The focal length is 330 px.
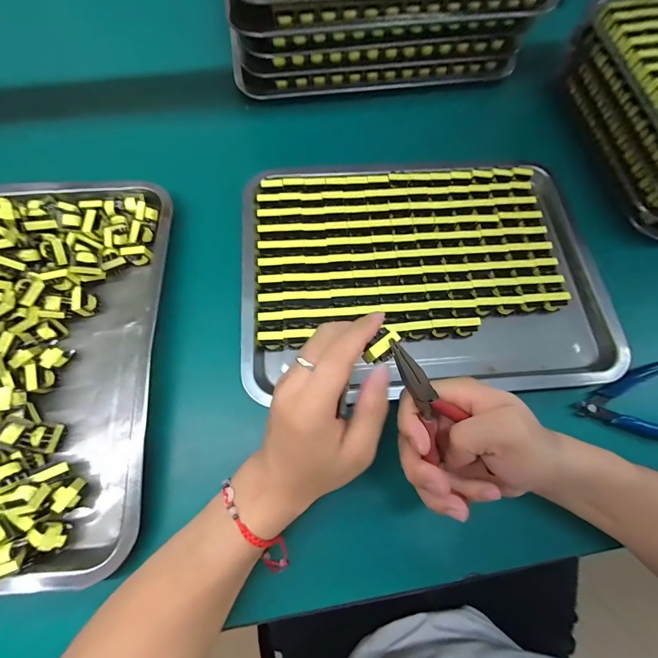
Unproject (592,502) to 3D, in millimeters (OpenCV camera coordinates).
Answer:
(195, 129, 245)

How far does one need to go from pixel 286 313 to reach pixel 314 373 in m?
0.132

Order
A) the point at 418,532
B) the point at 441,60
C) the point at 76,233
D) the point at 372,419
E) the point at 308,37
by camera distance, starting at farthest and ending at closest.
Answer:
the point at 441,60 → the point at 308,37 → the point at 76,233 → the point at 418,532 → the point at 372,419

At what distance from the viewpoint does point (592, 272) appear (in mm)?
356

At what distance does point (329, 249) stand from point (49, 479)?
0.325 metres

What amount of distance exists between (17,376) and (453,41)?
0.625 metres

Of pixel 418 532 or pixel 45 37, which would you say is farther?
pixel 45 37

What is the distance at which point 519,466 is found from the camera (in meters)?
0.211

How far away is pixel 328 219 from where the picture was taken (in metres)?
0.368

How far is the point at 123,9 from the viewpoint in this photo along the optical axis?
566 millimetres

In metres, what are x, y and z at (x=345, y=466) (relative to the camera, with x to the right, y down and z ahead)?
(0.011, 0.087, 0.208)

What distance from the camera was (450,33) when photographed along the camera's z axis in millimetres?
420

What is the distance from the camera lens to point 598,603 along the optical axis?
21.61 inches

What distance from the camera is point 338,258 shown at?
1.144 ft

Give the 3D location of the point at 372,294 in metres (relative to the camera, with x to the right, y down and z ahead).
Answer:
(0.044, -0.035, 0.336)

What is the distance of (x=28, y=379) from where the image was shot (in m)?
0.299

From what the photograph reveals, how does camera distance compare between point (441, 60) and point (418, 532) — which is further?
point (441, 60)

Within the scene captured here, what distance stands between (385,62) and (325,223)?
26.7 cm

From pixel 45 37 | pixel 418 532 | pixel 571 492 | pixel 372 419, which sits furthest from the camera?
pixel 45 37

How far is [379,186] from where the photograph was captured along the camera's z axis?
391mm

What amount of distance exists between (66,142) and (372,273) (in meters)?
0.703

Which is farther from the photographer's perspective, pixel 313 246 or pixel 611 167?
pixel 611 167

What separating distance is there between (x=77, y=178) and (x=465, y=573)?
91.3cm
